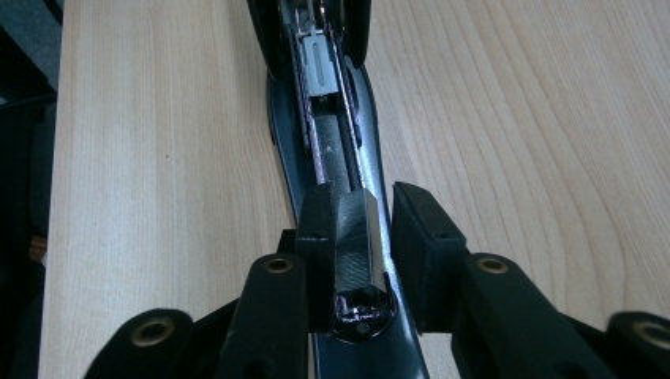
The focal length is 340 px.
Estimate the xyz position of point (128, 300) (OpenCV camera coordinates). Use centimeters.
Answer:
(-9.1, 4.9, 15.1)

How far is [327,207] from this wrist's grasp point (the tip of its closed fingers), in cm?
2.7

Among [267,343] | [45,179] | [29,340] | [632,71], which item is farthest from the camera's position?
[45,179]

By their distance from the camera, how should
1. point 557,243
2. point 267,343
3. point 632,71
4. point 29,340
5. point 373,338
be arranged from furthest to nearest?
point 29,340 → point 632,71 → point 557,243 → point 373,338 → point 267,343

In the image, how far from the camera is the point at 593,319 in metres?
0.146

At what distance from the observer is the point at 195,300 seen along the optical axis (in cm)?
15.1

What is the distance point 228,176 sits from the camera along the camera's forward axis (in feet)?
0.556

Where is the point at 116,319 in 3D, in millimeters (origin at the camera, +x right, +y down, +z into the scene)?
(-95, 57, 149)

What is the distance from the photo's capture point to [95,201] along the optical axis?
0.545 feet

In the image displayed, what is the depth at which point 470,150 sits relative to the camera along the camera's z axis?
0.172 meters

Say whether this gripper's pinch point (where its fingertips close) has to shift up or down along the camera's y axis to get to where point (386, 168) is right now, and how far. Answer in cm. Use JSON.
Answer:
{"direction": "up", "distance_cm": 1.9}

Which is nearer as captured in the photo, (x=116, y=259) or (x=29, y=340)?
(x=116, y=259)

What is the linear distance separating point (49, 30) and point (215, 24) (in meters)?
1.196

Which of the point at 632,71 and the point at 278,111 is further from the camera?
the point at 632,71

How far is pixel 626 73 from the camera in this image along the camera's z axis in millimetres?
185

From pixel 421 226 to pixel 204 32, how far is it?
0.182m

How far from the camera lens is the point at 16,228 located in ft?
0.747

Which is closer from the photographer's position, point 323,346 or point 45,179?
point 323,346

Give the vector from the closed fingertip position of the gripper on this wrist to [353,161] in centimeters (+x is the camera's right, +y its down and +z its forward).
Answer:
(-0.2, -1.9, 1.9)

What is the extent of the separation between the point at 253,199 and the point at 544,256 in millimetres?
137

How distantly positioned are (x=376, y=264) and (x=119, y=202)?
13.7cm

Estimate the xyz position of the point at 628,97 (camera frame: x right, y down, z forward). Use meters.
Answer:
(0.156, -0.049, 0.180)

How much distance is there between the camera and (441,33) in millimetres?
195

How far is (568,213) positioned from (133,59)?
24.2 centimetres

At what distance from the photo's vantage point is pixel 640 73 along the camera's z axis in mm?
184

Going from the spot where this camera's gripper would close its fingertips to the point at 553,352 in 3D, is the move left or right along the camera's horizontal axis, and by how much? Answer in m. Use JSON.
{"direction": "right", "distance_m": 0.023}
